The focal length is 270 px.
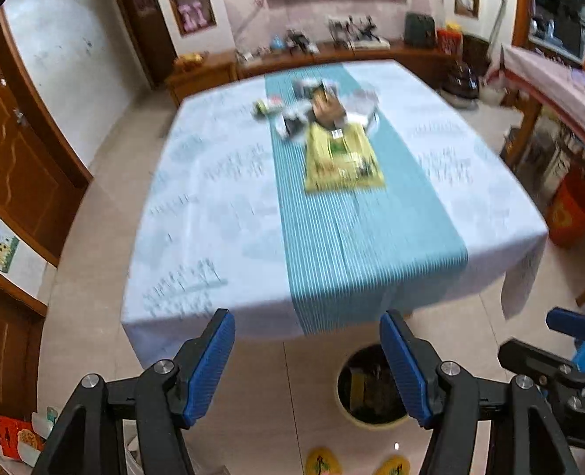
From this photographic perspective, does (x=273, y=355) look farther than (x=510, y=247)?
Yes

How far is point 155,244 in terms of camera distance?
1.208ft

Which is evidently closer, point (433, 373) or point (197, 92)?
point (433, 373)

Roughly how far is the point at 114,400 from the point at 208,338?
0.05 metres

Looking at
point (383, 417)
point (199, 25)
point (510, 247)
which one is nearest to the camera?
point (510, 247)

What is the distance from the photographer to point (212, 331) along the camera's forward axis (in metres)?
0.10

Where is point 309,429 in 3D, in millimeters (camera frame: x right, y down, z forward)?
(48, 606, 695)

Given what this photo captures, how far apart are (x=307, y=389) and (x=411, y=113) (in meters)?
0.83

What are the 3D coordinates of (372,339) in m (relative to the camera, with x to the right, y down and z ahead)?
(0.269, 0.341, 0.835)

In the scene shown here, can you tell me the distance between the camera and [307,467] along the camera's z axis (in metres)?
0.61

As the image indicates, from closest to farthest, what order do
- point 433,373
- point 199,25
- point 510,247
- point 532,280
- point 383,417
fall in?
point 433,373 → point 510,247 → point 532,280 → point 383,417 → point 199,25

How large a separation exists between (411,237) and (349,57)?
1754 mm

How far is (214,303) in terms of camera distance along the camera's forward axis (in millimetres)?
300

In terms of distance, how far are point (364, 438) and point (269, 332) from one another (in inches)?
24.75

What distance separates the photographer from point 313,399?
754mm

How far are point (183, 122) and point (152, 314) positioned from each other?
1.555 feet

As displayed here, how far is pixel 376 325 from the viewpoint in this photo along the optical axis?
85.9cm

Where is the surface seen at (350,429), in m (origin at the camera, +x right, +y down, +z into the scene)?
(0.174, 0.600, 0.674)

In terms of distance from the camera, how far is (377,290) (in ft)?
0.99

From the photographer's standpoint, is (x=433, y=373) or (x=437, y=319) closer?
(x=433, y=373)

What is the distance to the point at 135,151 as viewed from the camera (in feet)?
6.08

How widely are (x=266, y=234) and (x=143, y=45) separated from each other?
11.774 feet

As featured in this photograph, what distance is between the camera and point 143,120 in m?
2.21
